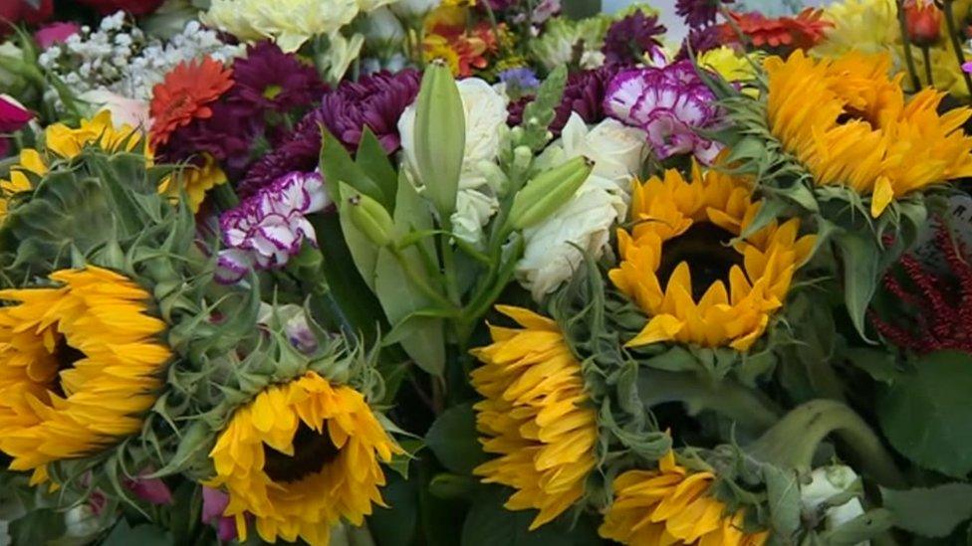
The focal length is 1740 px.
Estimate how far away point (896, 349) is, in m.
0.90
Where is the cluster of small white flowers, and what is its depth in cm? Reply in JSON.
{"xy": [128, 57], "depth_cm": 120.7}
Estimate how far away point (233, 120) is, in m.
1.00
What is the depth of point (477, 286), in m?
0.87
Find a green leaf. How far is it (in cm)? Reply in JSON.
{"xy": [406, 291], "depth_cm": 85.9}
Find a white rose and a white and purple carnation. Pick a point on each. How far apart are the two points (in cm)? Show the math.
White rose: at (585, 205), depth ≈ 85.1 cm
White and purple carnation: at (666, 108), depth ≈ 89.2 cm
Offset in the image plane ≈ 6.7 cm
Depth offset = 89.2 − 85.1 = 4.1 cm
Total distance = √(offset in the image plane² + depth offset²) = √(6.7² + 4.1²) = 7.9 cm
